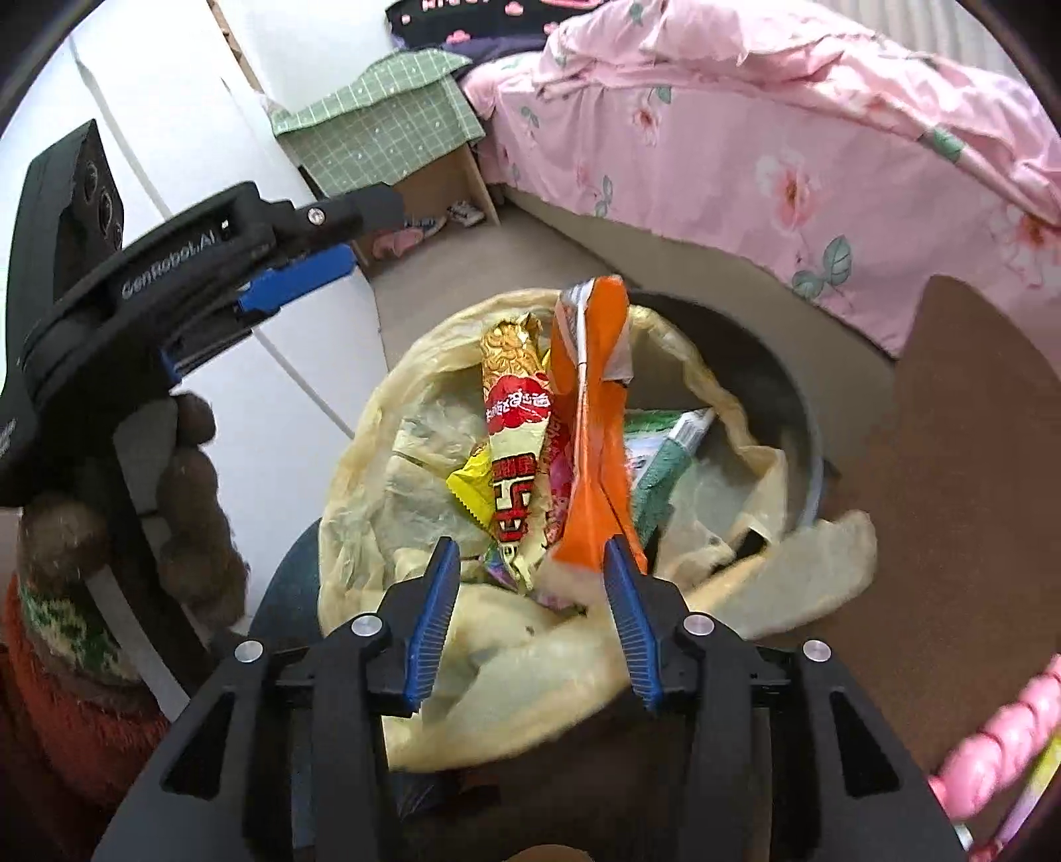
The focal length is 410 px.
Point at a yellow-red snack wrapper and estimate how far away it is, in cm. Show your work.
Position in the image: (513, 438)
Edge pixels: (489, 452), (543, 449)
Size in the image = √((543 − 489)² + (452 − 449)²) = 54 px
Physical size ≈ 2.6 cm
Distance = focal length × physical size / size in the image = 410 × 2.6 / 54 = 19.7 cm
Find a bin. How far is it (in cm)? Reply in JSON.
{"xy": [783, 372], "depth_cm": 17.3}
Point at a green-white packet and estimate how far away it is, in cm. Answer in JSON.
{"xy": [664, 451], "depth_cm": 24.2}
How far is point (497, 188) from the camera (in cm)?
143.5
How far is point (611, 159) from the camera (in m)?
0.67
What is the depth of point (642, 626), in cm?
7.9
